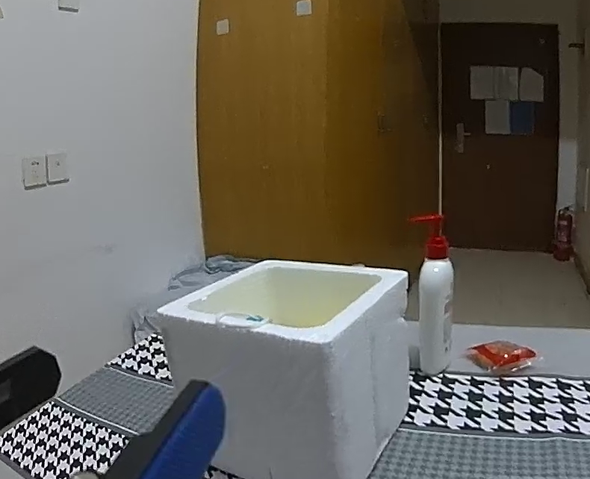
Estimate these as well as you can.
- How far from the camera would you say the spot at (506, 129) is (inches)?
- about 138.6 in
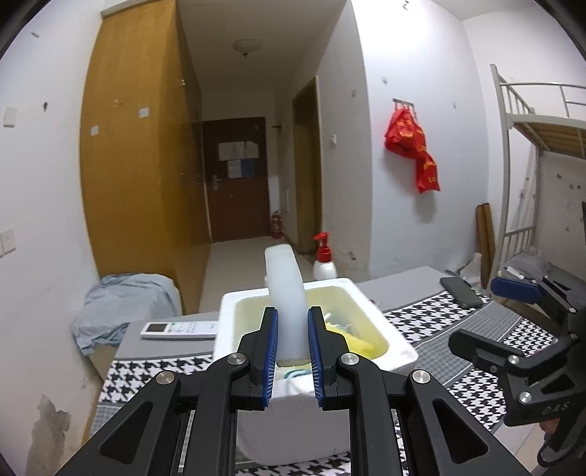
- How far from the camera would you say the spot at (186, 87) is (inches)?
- about 71.0 in
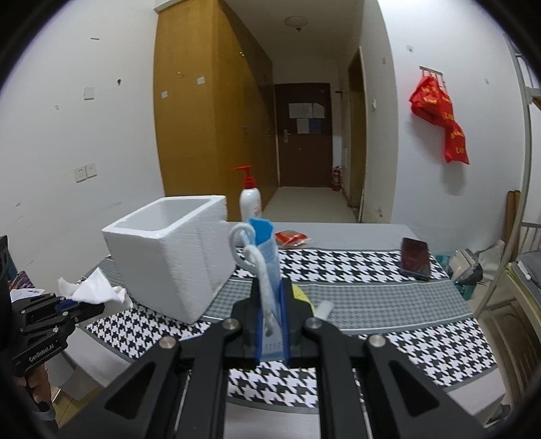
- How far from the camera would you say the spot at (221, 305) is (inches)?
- about 13.4 in
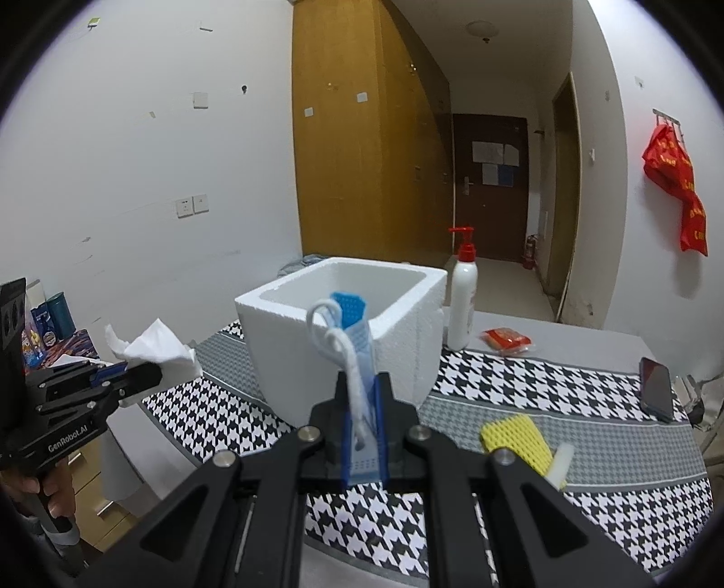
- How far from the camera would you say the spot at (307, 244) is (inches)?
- about 69.2 in
